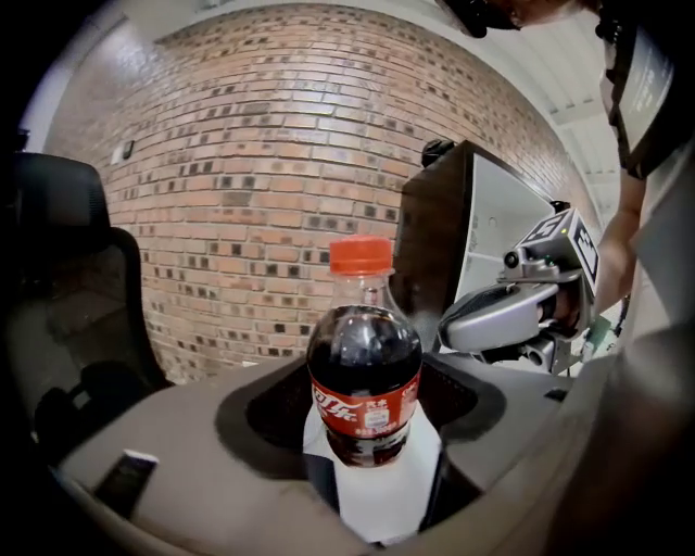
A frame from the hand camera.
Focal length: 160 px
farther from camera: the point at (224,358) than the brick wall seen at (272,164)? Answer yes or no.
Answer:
Yes
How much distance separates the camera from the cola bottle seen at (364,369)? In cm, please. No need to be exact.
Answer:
About 8 cm
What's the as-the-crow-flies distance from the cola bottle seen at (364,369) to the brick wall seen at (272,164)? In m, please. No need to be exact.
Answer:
About 0.63 m
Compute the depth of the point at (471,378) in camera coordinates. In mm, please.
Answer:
About 59 mm
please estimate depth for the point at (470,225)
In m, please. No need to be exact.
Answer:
About 0.26 m
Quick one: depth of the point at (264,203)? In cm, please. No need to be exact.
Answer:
About 48 cm
